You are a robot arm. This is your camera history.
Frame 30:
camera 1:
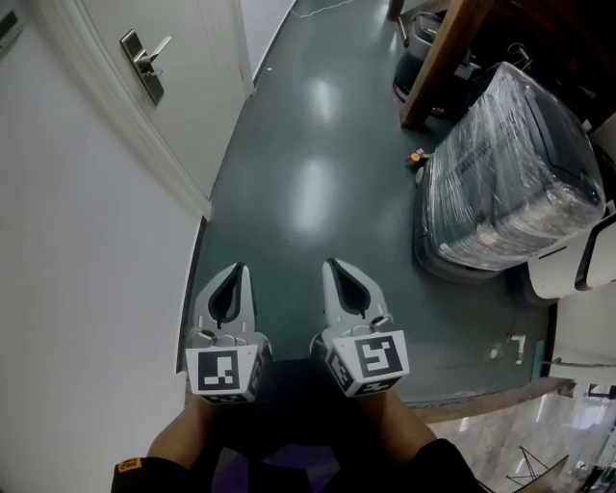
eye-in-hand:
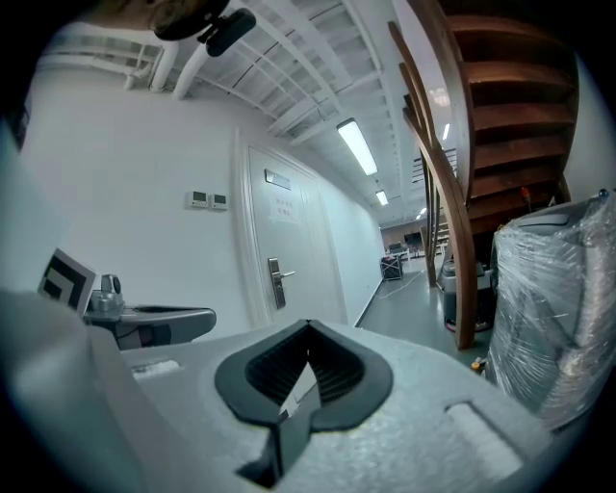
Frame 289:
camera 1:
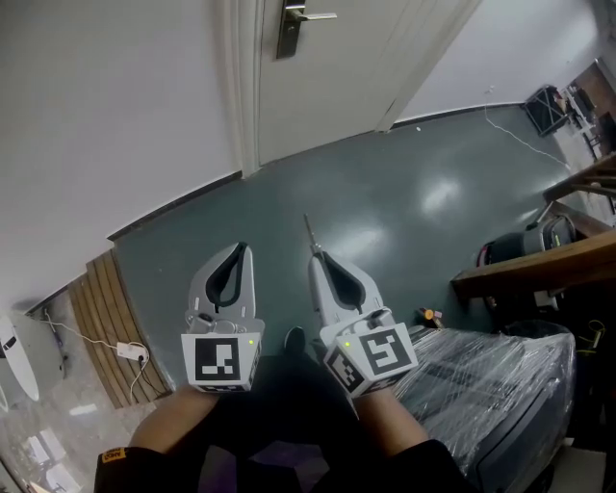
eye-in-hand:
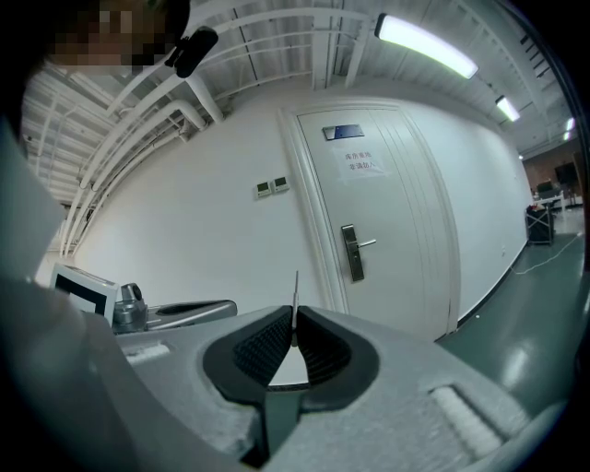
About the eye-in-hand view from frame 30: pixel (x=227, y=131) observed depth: 0.76 metres.
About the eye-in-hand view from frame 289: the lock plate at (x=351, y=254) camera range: 0.74 metres.
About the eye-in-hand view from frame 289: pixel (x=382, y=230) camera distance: 0.74 metres.
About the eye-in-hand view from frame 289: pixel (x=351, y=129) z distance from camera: 0.78 metres.
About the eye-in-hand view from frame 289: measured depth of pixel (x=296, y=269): 0.76 metres.
